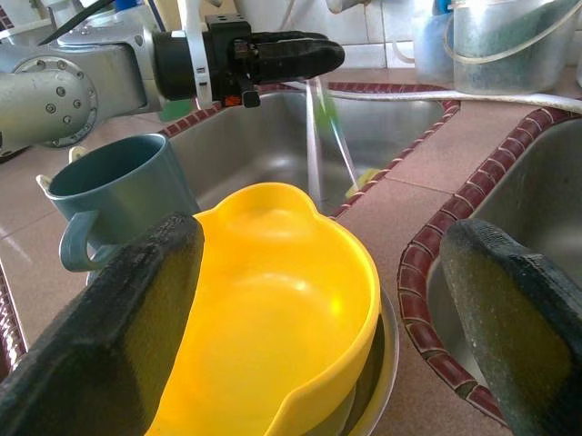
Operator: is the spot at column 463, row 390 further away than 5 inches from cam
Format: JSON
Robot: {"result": true}
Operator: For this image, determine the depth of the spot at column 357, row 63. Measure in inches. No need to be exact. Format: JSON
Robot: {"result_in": 24}
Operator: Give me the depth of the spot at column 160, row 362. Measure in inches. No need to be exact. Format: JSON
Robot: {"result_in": 3}
